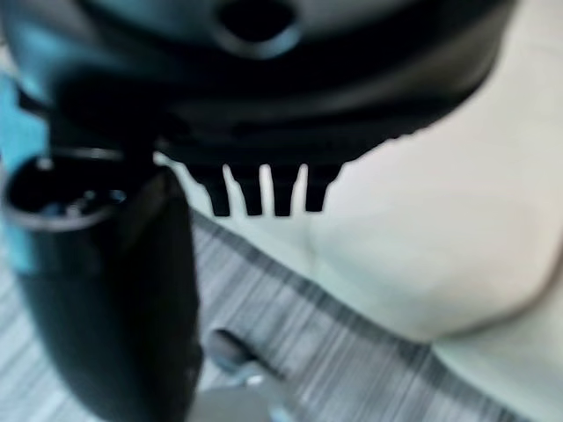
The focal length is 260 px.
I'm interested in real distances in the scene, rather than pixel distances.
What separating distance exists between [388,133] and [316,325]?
0.623m

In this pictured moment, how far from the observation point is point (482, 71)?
0.064m

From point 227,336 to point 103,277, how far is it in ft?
2.124

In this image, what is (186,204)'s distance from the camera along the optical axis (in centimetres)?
7.6

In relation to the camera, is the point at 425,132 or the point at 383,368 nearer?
the point at 425,132

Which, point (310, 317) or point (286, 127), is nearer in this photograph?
point (286, 127)

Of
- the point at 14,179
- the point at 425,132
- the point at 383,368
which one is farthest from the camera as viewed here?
the point at 383,368

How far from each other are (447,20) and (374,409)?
70.1cm

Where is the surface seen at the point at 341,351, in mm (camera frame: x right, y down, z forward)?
(140, 301, 609)

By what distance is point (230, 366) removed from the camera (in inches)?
24.17

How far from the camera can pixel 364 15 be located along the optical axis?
0.046 metres

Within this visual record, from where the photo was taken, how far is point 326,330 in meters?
0.621

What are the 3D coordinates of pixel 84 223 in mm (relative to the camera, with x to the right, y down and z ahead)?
(-38, 1, 51)

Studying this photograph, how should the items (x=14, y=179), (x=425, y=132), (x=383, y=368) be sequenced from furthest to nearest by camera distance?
(x=383, y=368) > (x=425, y=132) > (x=14, y=179)

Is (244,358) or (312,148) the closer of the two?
(312,148)

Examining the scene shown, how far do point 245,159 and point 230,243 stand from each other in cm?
66.7

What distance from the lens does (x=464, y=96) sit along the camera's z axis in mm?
66

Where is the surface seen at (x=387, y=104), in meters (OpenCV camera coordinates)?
(0.024, -0.027, 0.061)

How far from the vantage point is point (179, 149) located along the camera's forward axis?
0.066 meters

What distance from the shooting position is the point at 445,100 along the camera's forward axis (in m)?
0.063

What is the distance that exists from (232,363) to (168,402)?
0.608 m

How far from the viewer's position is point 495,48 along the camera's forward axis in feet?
0.205

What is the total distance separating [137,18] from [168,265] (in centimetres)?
5.2
